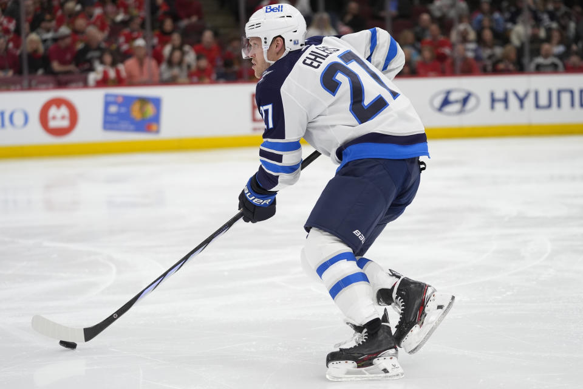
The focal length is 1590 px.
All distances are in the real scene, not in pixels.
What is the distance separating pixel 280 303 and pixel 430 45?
13867mm

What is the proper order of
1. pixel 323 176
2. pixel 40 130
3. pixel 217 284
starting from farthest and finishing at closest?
pixel 40 130, pixel 323 176, pixel 217 284

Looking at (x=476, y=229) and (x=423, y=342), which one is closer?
(x=423, y=342)

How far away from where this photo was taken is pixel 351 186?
4.21m

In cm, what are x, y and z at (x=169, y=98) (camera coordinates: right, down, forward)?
(-140, -110, 1819)

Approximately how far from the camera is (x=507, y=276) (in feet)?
20.7

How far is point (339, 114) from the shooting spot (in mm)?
4293

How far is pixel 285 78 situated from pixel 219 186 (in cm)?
782

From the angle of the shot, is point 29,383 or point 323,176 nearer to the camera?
point 29,383

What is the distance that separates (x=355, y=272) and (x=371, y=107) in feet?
1.51

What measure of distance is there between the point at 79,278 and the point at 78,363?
2.07 m

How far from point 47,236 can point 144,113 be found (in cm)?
947

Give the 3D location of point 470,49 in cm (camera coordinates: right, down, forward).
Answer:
(219, -177, 1939)

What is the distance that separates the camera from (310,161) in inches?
208

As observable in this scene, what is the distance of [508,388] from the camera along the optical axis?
3.99m

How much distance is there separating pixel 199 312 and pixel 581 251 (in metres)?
2.20

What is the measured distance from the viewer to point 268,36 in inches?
172

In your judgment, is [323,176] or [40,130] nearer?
[323,176]

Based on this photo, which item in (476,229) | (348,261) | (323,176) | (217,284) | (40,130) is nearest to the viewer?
(348,261)

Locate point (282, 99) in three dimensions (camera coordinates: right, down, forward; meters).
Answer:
(-0.03, -0.25, 4.22)

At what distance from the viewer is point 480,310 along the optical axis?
541 cm

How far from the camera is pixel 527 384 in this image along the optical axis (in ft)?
13.2

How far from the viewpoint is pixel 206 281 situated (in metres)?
6.53
